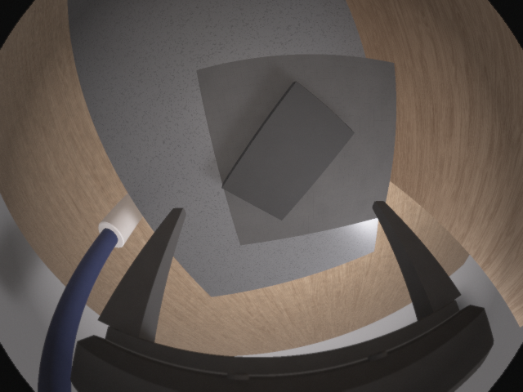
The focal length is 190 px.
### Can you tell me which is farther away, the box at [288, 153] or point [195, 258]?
point [195, 258]

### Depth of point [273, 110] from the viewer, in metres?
about 0.266 m

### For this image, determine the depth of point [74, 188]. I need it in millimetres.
about 1020 mm

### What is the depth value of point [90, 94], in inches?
about 8.7 in

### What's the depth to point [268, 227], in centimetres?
about 40.7 cm

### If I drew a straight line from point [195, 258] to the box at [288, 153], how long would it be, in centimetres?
about 34.9 cm

